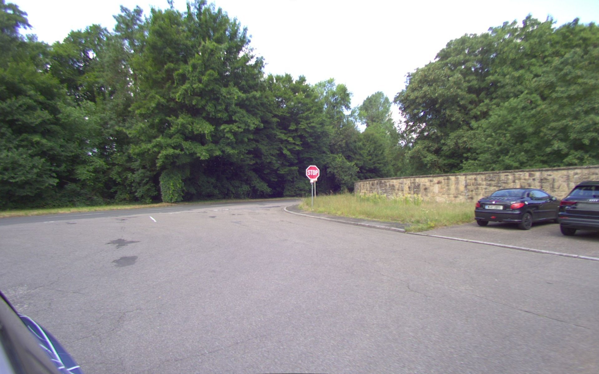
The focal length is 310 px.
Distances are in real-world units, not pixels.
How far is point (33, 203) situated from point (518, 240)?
31.8 metres

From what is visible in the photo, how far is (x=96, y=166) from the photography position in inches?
1095

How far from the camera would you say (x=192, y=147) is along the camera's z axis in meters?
27.3

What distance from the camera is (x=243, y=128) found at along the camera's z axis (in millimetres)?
28829

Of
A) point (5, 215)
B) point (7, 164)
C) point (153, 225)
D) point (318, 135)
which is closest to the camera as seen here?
point (153, 225)

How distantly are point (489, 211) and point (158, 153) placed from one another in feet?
86.7

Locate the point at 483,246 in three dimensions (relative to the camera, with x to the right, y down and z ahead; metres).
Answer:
(4.87, 1.51, 8.03)

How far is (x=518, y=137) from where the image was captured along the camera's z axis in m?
26.0

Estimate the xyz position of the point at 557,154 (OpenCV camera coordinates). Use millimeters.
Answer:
(21756, -2553, 25799)

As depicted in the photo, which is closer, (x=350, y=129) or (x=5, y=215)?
(x=5, y=215)

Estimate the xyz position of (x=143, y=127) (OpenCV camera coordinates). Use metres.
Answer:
(-12.89, -4.89, 26.60)

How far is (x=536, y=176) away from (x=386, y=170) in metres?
59.3

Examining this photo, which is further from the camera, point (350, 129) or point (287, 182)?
point (350, 129)

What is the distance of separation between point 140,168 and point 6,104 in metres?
10.4

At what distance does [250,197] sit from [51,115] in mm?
21584

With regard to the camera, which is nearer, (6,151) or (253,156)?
(6,151)

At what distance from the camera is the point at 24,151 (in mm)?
22493

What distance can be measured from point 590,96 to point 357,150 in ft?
144

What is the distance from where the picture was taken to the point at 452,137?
1324 inches

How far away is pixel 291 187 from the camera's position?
148 feet

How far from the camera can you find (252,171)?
4234 cm

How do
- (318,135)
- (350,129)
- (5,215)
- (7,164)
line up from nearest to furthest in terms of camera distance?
(5,215)
(7,164)
(318,135)
(350,129)

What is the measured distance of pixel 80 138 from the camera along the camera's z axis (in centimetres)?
2704
